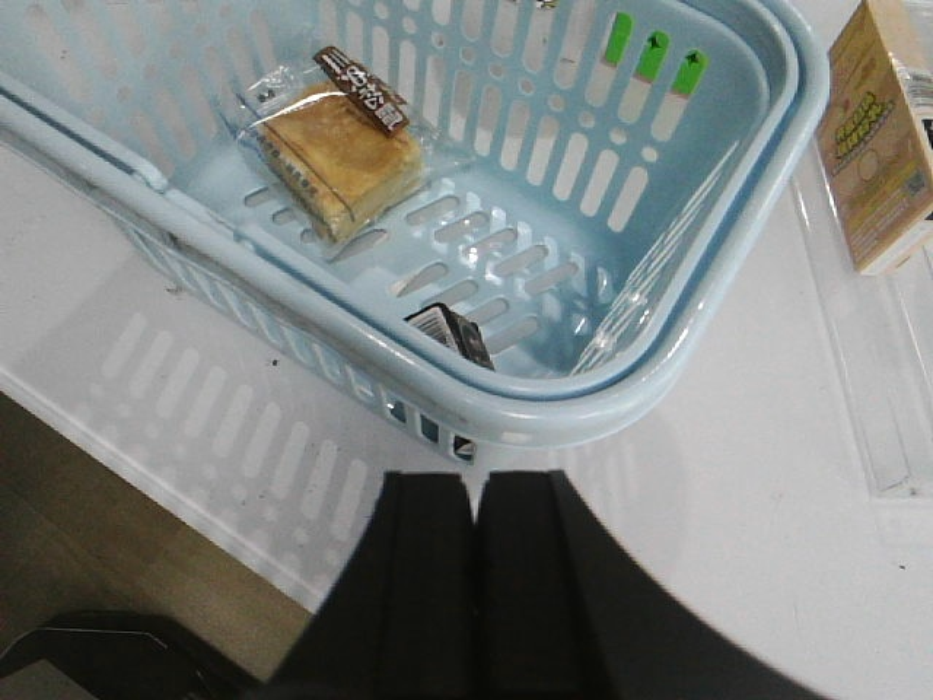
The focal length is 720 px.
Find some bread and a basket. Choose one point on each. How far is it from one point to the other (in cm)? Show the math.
Bread: at (347, 171), depth ≈ 40.8 cm
Basket: at (636, 131), depth ≈ 37.0 cm
Offset in the image plane ≈ 15.5 cm
Depth offset = 40.8 - 37.0 = 3.8 cm
Total distance = sqrt(offset in the image plane^2 + depth offset^2) = sqrt(15.5^2 + 3.8^2) = 16.0 cm
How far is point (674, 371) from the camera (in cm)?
22.0
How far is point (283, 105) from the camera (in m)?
0.416
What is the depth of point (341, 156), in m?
0.411
